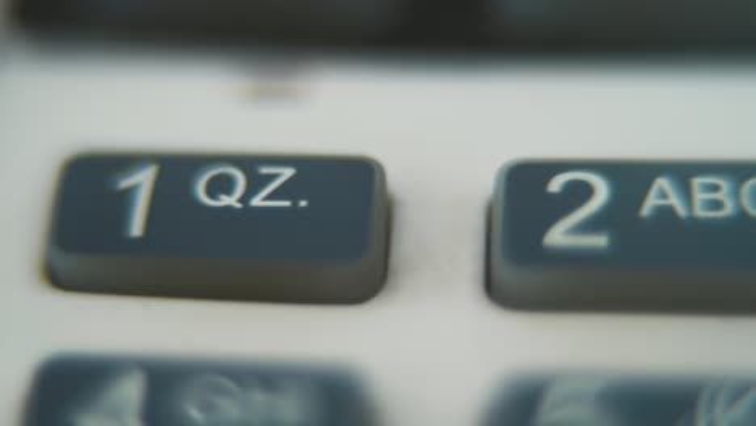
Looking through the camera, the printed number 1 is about sixty-four millimetres away.
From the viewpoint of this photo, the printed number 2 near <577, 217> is sixty-one millimetres away.
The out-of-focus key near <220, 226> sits sixty-two millimetres from the camera.
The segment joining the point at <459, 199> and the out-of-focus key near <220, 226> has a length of ten millimetres.
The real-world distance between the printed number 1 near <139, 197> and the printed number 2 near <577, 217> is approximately seventeen millimetres.
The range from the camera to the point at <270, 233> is sixty-two millimetres.
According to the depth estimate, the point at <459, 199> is sixty-six millimetres from the camera.
